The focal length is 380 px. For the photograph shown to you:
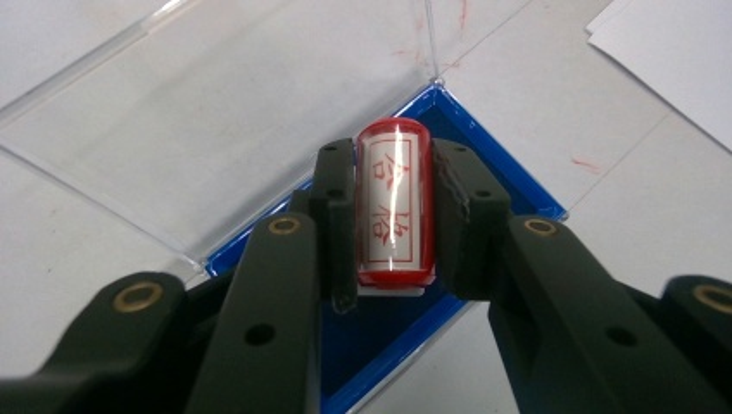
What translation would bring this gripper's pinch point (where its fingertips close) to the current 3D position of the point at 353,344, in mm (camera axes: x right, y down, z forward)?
(-10, 59, 42)

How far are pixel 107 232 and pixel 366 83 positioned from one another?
0.474 ft

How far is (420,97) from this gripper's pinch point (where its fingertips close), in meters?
0.08

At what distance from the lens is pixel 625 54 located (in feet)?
0.63

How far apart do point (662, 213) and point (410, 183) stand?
0.15 m

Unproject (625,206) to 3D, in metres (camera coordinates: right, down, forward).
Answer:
(0.123, -0.001, 0.176)

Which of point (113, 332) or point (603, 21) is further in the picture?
point (603, 21)

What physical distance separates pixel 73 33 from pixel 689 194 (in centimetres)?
32.4

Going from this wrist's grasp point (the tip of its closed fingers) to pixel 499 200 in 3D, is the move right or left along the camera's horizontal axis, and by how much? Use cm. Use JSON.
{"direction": "right", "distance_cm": 2.4}

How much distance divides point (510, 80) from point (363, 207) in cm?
13.3

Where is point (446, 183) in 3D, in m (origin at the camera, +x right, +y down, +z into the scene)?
(0.021, -0.006, 0.097)

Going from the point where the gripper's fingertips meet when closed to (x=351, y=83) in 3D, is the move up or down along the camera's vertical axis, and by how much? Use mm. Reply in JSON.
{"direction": "up", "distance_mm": 59}

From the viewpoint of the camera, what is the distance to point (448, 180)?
3.78 inches

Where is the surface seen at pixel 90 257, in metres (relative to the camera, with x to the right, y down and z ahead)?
(-0.128, 0.024, 0.173)

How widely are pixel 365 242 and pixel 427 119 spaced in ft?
0.30

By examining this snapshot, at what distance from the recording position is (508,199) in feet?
0.27

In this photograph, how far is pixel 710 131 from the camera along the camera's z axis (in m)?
0.18

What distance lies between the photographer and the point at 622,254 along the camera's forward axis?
171mm

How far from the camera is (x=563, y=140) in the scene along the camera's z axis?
7.24 inches

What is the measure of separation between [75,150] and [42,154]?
0.053 ft

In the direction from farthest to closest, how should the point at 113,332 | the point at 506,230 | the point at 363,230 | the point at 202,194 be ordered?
the point at 202,194 > the point at 363,230 > the point at 506,230 > the point at 113,332

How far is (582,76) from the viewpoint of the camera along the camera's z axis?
0.19 m

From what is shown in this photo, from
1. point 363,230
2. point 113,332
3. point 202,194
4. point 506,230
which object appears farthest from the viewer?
point 202,194

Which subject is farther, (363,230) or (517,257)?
(363,230)

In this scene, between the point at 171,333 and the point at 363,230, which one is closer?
the point at 171,333

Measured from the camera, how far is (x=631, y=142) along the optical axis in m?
0.18

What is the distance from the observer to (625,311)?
5.8 centimetres
